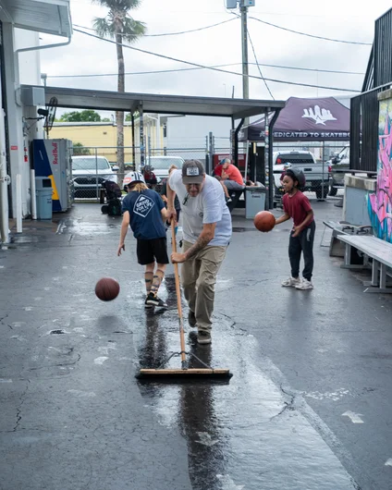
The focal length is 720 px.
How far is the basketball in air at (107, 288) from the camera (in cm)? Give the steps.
Edges: (94, 289), (120, 289)
Physical size: about 31.8 cm
Size in the image = 120 - 94 = 26 px
Depth = focal length * physical size / size in the image = 720 * 31.8 / 26 = 880.6 cm
